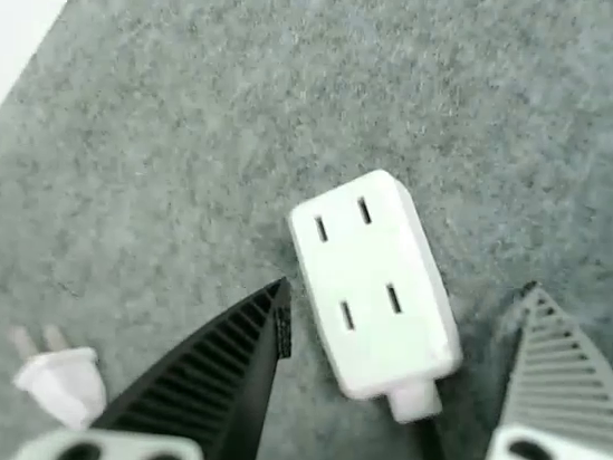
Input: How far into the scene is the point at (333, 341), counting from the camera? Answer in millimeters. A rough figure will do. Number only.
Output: 114
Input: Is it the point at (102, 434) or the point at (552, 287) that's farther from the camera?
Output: point at (552, 287)
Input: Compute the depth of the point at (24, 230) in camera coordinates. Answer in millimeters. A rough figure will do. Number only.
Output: 200
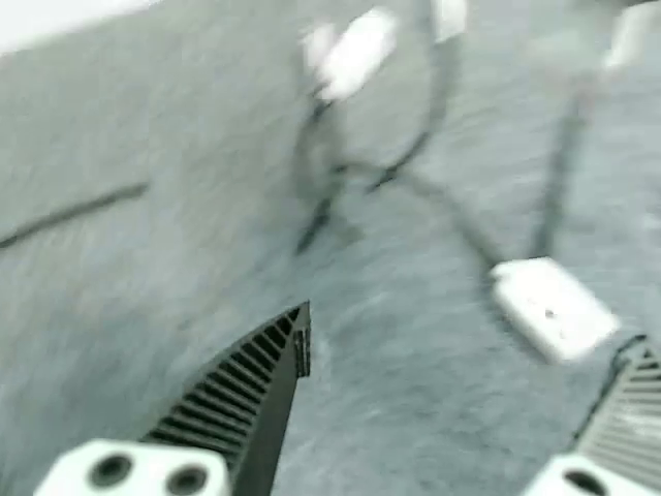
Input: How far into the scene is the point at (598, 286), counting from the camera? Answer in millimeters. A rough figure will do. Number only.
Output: 241
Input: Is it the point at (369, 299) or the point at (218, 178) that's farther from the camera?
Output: point at (218, 178)
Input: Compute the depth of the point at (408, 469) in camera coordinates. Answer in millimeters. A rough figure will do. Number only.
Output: 227
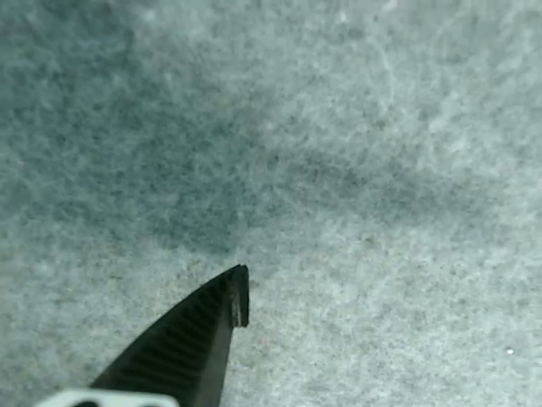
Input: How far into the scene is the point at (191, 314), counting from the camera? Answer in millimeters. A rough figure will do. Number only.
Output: 98
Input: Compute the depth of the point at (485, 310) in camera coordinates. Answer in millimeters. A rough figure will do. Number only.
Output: 137
